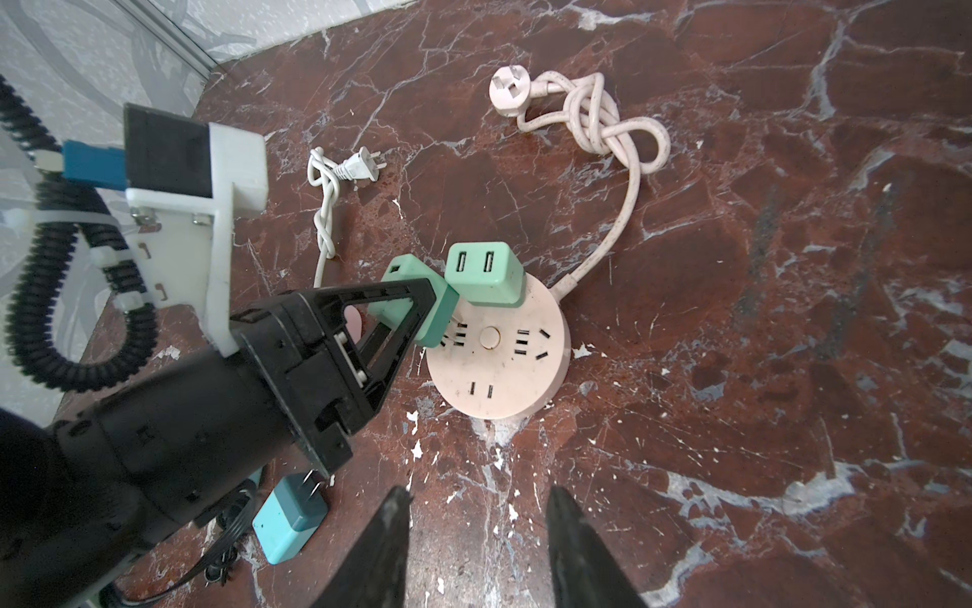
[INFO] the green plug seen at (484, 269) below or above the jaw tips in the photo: above
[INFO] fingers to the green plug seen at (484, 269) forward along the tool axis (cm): 13
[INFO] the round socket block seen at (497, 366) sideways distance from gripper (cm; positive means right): +2
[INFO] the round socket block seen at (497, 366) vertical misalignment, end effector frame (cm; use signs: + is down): +5
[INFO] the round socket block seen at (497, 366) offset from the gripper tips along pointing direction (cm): 13
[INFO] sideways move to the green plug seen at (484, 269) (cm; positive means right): +1
